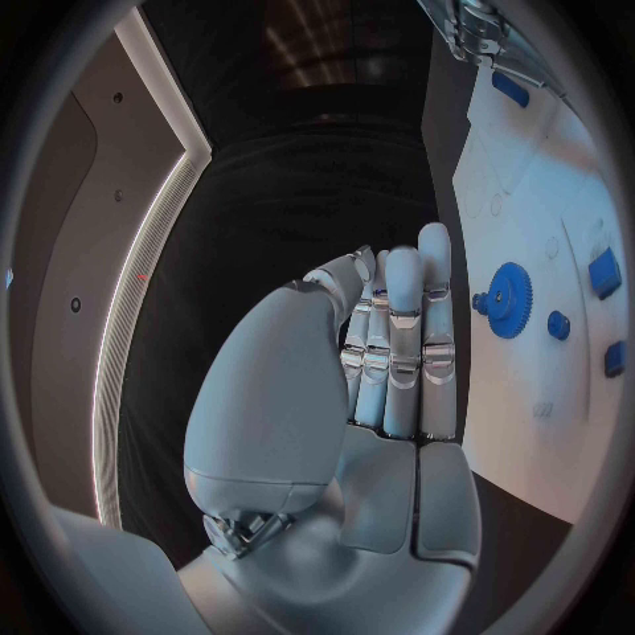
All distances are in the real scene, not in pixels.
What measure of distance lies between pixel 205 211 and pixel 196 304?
1.695 ft

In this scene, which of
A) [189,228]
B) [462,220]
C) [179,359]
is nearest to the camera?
[462,220]

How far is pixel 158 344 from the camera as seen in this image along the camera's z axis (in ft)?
2.367

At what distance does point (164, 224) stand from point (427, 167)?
5.312ft

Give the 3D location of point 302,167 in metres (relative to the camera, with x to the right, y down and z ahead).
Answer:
(-0.096, -0.632, 0.818)

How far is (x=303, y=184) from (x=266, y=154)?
0.407 metres

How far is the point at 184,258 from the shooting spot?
2.729 feet

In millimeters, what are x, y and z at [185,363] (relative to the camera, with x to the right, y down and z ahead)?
(-608, 162, 673)

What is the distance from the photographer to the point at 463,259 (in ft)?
0.761

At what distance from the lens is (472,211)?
19.9 centimetres

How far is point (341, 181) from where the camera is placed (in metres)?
0.748

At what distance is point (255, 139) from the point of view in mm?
991

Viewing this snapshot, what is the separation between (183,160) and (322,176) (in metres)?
1.083

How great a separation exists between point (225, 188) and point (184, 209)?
1.247 ft

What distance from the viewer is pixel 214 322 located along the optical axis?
0.693 m

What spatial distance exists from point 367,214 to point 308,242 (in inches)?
10.20

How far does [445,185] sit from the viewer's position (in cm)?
29.4

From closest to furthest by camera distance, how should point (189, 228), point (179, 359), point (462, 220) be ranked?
point (462, 220) → point (179, 359) → point (189, 228)

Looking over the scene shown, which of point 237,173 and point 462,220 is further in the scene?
point 237,173

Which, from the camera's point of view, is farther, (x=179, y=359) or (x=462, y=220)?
(x=179, y=359)

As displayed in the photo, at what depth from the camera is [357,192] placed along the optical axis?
72.1 cm

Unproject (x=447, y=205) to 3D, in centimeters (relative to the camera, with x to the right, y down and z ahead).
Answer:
(25.8, -18.3, 28.5)

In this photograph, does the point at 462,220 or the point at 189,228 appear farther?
the point at 189,228
